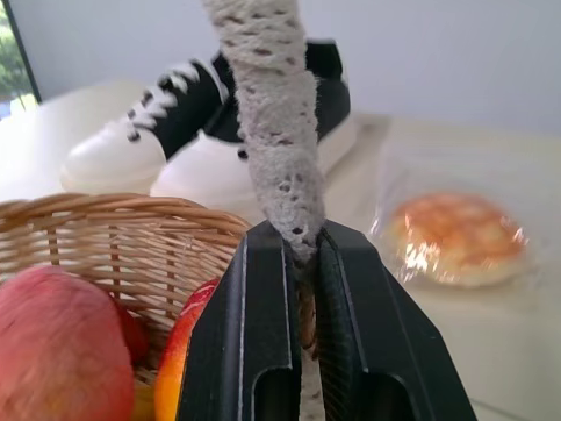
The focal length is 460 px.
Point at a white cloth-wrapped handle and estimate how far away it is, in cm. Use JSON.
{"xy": [268, 77], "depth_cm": 7.9}
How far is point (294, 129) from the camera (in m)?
0.081
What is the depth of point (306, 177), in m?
0.082
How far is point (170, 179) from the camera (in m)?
0.360
